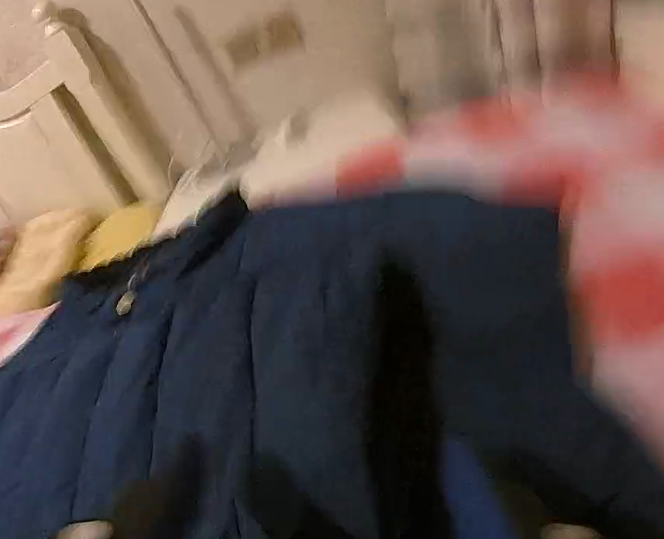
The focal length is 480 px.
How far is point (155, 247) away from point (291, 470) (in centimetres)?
31.1

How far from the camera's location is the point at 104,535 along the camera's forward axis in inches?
2.67

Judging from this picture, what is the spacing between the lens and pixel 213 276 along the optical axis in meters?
0.32

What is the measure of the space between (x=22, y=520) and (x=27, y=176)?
1.14m

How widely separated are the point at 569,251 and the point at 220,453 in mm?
202

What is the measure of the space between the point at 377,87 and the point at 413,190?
87.0 centimetres

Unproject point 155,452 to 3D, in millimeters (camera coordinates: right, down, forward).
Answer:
(-69, 70, 167)

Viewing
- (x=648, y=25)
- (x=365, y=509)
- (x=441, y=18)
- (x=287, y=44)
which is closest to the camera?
(x=365, y=509)

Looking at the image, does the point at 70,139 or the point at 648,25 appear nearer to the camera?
the point at 648,25

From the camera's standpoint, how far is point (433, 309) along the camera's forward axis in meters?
0.19

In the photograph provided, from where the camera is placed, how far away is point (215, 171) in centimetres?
101.8

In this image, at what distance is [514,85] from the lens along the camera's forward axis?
0.43 metres

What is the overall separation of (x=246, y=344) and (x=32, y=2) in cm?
114.7

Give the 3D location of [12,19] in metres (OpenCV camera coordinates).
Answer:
(-0.756, -0.629, 0.844)

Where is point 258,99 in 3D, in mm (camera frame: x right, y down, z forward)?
(-170, -402, 1065)

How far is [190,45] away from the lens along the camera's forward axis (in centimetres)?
97.0

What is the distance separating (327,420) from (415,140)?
31.3cm

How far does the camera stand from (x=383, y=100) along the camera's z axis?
3.196 feet

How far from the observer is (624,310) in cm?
19.3

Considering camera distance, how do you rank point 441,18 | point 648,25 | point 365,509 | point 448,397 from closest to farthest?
point 365,509, point 448,397, point 648,25, point 441,18

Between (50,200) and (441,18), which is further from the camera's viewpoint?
(50,200)

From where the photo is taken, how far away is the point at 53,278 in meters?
0.90

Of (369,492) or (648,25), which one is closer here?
(369,492)
